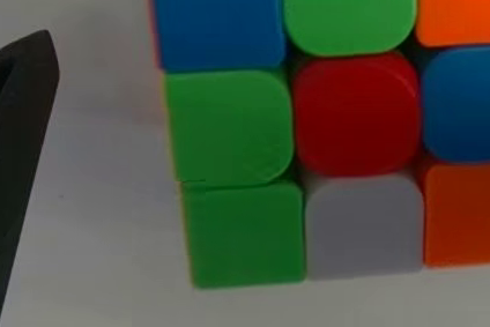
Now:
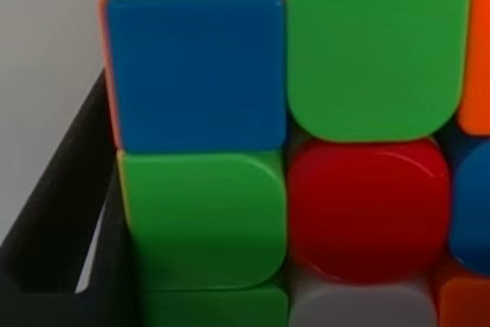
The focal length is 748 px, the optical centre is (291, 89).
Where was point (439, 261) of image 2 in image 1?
on the gripper
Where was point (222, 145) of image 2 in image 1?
moved
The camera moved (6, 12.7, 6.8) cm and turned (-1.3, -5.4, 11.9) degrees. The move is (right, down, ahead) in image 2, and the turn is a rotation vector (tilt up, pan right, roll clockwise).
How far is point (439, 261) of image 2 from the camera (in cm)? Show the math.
Match in image 1: it moves with the camera, so can't triangulate
Depth ≈ 9.9 cm
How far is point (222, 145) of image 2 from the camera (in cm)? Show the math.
Match in image 1: it moved, so can't triangulate
Depth ≈ 8.7 cm
